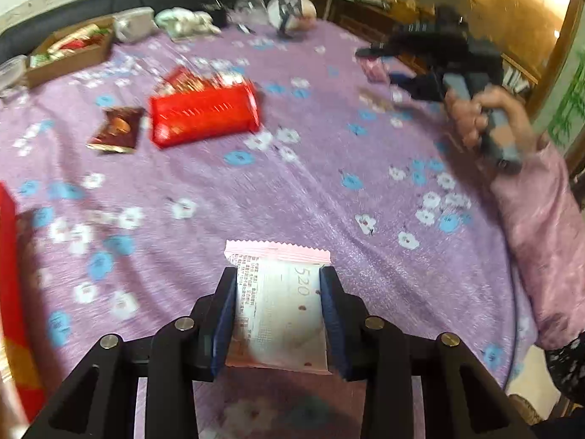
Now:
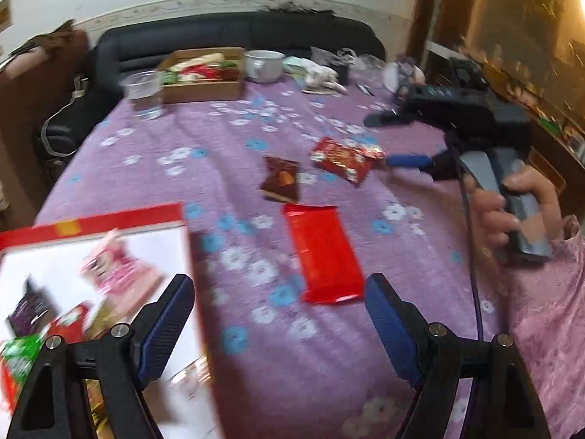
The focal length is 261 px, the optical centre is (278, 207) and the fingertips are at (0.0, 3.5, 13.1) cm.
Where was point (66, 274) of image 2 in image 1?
out of view
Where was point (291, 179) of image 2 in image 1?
[126, 125]
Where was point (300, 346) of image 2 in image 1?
[124, 330]
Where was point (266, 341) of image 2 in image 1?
[87, 326]
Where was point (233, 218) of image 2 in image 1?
[61, 184]
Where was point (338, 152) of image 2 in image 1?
[189, 86]
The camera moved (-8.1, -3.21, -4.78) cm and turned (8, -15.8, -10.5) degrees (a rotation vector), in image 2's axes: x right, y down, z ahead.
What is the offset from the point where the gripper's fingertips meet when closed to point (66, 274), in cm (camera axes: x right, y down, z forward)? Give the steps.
In image 1: out of view, so can't triangulate
Estimated depth ≈ 17.5 cm
Right of the camera ≈ -19.5 cm
Down from the camera ≈ 6.2 cm
Offset = (right, down, depth) - fingertips = (-19.5, 6.2, 17.5) - (0.0, 3.5, 13.1) = (-19.5, 2.7, 4.4) cm
Between the fingers? no
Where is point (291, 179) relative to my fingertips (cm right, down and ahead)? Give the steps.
In image 1: (126, 125)
Lens distortion: too large to triangulate
Estimated depth ≈ 29.4 cm
Right of the camera = (x - centre x) · depth / focal length = (291 - 278) · 29.4 / 261 = 1.5 cm
Down from the camera = (y - centre y) · depth / focal length = (179 - 207) · 29.4 / 261 = -3.2 cm
Offset = (right, down, depth) - fingertips = (1.5, -3.2, 29.4) - (0.0, 3.5, 13.1) = (1.5, -6.7, 16.3) cm
Between the fingers? no
